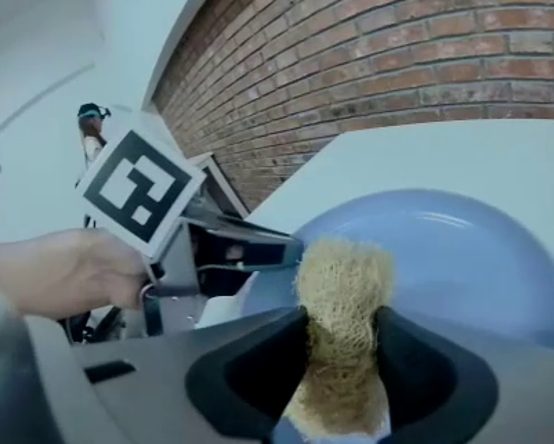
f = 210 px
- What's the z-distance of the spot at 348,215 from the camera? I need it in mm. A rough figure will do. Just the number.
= 229
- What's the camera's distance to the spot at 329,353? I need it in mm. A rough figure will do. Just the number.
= 90
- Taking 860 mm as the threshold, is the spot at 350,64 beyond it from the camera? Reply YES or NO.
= NO
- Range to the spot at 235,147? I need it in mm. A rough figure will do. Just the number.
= 1355
